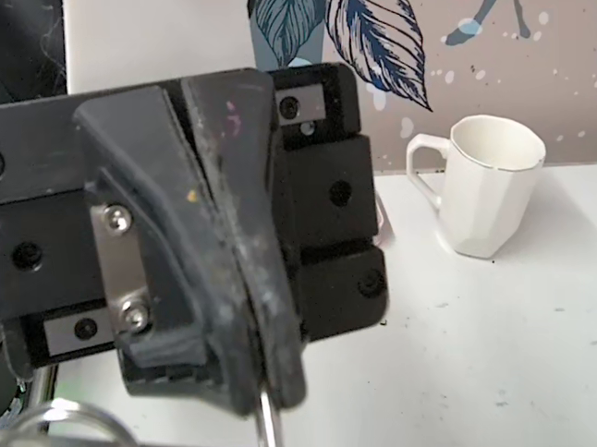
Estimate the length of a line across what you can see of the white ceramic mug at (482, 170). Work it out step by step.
True span ≈ 10.6 cm
Edge pixels: (455, 125), (516, 228)
Span in the image = √((516 − 455)² + (228 − 125)²) = 120 px
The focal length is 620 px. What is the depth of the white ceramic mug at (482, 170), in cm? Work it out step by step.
Distance = focal length × true span ÷ span in the image = 620 × 10.6 ÷ 120 = 54.8 cm
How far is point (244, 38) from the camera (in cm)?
16.4
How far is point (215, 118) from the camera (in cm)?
13.3
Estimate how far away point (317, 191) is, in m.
0.178
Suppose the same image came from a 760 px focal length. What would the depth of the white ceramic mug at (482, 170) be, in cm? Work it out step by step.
Distance = focal length × true span ÷ span in the image = 760 × 10.6 ÷ 120 = 67.1 cm
